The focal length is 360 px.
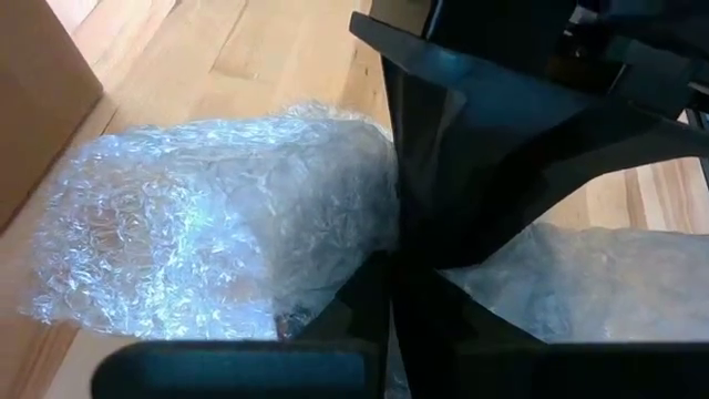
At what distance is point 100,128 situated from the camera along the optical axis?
22.0 centimetres

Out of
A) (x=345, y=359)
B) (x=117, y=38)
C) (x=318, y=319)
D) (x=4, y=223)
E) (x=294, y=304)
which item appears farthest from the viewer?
(x=117, y=38)

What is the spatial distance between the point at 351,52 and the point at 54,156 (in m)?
0.212

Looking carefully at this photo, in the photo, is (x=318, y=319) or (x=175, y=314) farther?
(x=175, y=314)

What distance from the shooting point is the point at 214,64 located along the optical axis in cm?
25.9

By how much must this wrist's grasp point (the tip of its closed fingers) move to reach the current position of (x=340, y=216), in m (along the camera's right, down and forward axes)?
(-0.016, -0.014, 0.023)

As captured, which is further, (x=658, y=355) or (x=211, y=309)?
(x=211, y=309)

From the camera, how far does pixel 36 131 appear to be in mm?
184

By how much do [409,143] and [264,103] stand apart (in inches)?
7.26

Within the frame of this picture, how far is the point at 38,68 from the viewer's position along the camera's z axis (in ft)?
0.578

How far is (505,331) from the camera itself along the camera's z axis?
6.0cm

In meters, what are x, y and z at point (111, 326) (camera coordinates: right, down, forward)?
(-0.095, 0.047, 0.137)

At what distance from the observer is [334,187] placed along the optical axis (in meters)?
0.135

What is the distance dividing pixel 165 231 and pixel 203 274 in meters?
0.025

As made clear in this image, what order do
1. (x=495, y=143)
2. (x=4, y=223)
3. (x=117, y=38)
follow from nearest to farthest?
(x=495, y=143) → (x=4, y=223) → (x=117, y=38)

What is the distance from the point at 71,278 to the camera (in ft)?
0.468

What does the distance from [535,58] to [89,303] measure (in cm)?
17.0

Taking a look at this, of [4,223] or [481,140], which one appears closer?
[481,140]

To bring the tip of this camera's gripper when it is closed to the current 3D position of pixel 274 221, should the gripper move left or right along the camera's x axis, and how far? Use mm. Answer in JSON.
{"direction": "left", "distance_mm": 41}

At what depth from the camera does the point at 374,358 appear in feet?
0.113

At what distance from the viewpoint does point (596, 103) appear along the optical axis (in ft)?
0.263

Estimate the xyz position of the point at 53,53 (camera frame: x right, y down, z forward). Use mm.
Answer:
(-156, -77, 182)

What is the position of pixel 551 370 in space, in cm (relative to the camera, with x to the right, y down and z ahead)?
(1.9, 1.7, 3.5)

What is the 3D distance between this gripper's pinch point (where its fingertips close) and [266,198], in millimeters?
57

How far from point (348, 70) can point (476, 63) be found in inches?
8.97

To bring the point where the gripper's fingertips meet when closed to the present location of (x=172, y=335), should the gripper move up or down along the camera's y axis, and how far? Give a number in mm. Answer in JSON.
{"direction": "down", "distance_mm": 30}

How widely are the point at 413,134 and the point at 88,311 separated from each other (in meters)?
0.142
